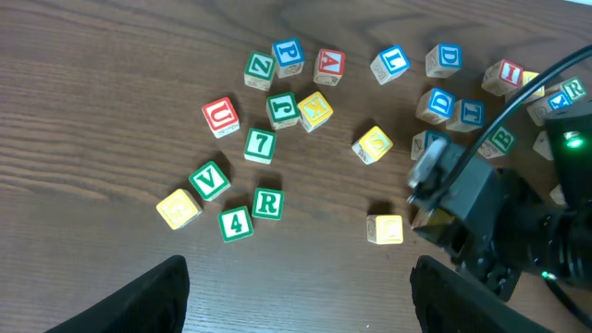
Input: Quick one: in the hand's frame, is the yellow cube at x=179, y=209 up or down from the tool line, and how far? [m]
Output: Down 0.097 meters.
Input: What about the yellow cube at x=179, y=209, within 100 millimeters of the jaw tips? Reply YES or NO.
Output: NO.
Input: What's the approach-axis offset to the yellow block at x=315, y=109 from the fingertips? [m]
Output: Around 0.255 meters.
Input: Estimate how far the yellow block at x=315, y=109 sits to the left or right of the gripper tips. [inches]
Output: Right 0.8 inches.
